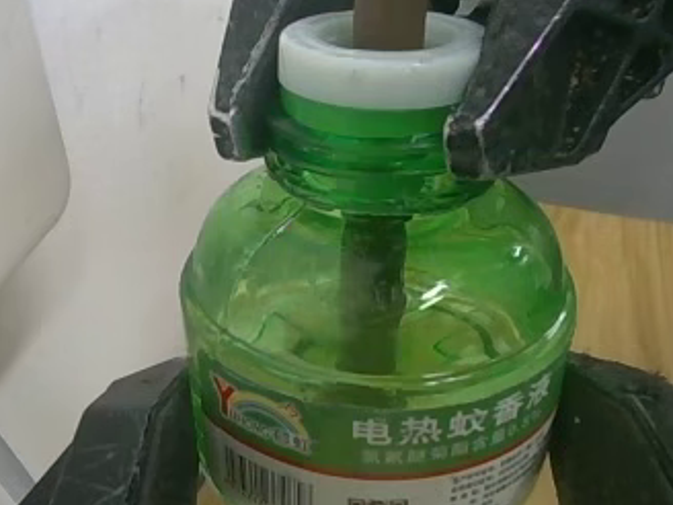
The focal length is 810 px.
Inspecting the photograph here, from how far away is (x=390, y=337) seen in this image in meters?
0.078

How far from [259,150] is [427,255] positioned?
22 millimetres

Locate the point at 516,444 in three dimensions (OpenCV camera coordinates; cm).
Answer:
(1.8, 2.0, 8.3)

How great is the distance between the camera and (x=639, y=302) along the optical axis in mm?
497

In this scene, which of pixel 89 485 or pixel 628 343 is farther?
pixel 628 343

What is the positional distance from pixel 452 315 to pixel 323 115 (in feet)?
0.074

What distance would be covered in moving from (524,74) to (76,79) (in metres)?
0.170

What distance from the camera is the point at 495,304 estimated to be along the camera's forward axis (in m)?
0.081

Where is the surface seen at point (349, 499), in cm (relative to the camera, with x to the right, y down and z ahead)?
(0.1, 2.5, 8.1)

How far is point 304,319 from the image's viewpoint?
0.079 metres

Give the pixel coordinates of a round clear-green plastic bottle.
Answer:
(378,358)

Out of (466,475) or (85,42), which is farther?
(85,42)

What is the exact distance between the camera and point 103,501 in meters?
0.065

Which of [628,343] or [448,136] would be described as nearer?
[448,136]

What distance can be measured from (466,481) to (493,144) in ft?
0.111

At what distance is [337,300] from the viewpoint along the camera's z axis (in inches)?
3.10

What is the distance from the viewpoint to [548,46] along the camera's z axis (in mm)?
81

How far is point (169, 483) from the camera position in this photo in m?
0.075
